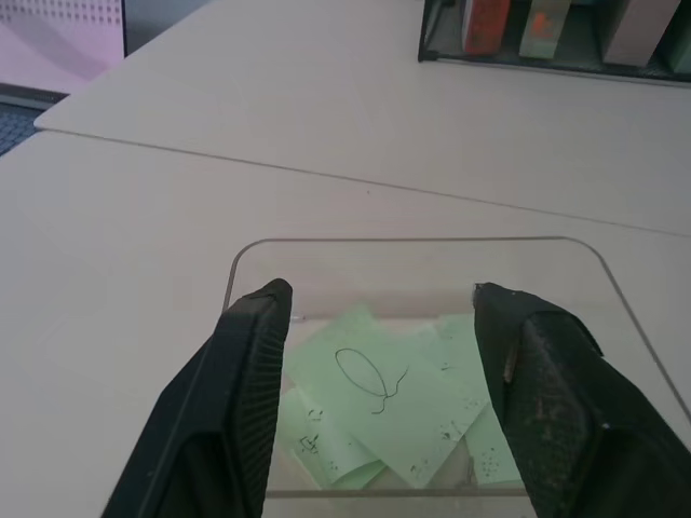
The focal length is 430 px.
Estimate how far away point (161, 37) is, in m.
0.558
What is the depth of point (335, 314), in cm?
20.9
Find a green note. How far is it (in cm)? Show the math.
Location: (378, 387)
Opposite edges: (311, 337), (454, 447)
Size in the image = √((454 - 311)² + (447 - 337)²) = 180 px
Actual size ≈ 7.6 cm
Depth = focal length · actual size / size in the image = 430 · 7.6 / 180 = 18.2 cm
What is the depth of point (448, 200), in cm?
28.7
